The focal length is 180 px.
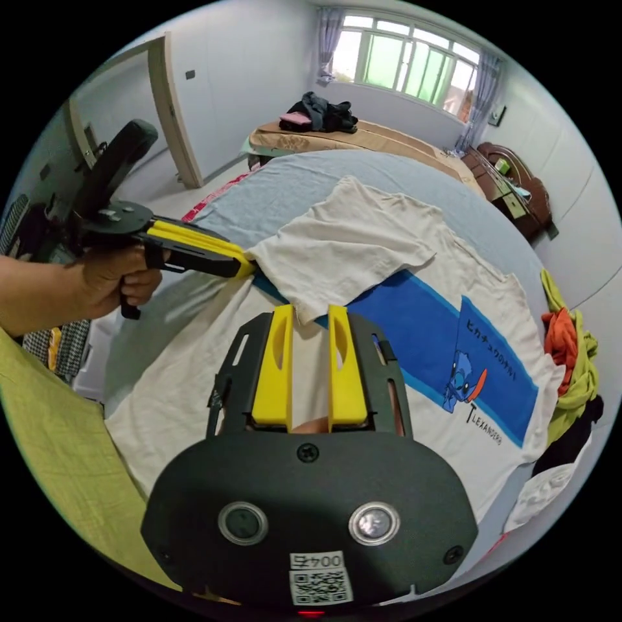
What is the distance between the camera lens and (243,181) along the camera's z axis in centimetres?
33.4

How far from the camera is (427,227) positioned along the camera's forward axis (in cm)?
30.7

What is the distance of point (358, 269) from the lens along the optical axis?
0.799 ft

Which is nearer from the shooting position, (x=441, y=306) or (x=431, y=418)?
(x=431, y=418)

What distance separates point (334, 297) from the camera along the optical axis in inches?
8.87

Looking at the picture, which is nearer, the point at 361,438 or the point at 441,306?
the point at 361,438

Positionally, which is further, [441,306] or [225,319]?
[441,306]

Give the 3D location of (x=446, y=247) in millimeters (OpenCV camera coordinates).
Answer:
(270, -138, 291)

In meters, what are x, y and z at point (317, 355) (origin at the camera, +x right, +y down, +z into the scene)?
(0.005, 0.044, 0.202)

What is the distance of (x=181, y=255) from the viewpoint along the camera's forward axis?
14.2cm

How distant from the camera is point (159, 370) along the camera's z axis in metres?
0.177

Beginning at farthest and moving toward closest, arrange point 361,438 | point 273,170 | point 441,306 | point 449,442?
point 273,170, point 441,306, point 449,442, point 361,438

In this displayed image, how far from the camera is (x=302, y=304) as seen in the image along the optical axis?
0.205 meters

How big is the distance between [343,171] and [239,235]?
1.066ft

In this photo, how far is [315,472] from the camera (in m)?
0.040

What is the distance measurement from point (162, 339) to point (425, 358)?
35.4cm

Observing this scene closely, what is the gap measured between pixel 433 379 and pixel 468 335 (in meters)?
0.109

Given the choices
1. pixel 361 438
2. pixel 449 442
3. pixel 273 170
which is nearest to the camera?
pixel 361 438

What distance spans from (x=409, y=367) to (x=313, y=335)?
0.129 metres

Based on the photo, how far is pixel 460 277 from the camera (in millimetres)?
267

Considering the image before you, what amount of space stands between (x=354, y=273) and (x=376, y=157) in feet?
1.696

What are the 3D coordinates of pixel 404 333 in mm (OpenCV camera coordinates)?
(122, 23, 220)

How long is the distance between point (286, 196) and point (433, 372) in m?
0.397
